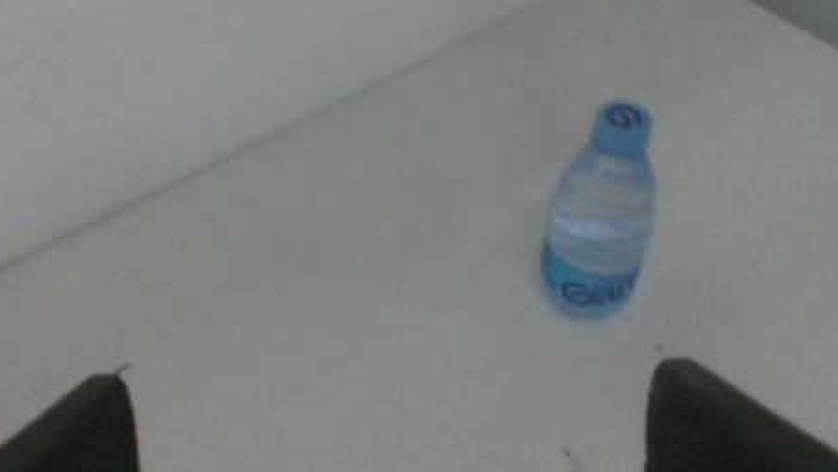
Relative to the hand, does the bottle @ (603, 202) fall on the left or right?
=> Right
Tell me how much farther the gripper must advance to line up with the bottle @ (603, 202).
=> 14.0 inches
